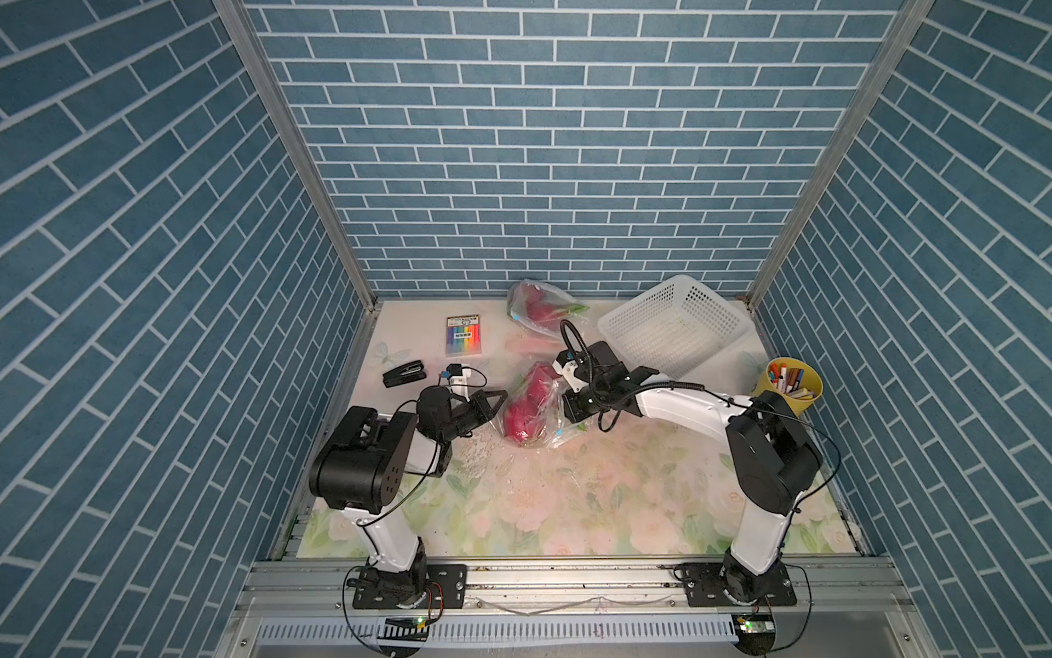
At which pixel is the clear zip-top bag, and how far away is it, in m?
(535, 414), 0.823 m
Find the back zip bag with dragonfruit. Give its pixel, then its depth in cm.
(535, 305), 107.0 cm
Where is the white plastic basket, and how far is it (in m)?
(675, 325), 1.171 m
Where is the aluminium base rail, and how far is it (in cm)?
(523, 610), 73.3 cm
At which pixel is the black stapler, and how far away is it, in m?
(412, 372), 1.043 m
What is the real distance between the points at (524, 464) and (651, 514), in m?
0.29
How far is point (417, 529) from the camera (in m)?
0.82
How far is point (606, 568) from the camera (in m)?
0.79
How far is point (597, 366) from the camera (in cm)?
74.5
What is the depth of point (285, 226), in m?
0.87
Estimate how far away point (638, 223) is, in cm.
106.6
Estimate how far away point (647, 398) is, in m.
0.65
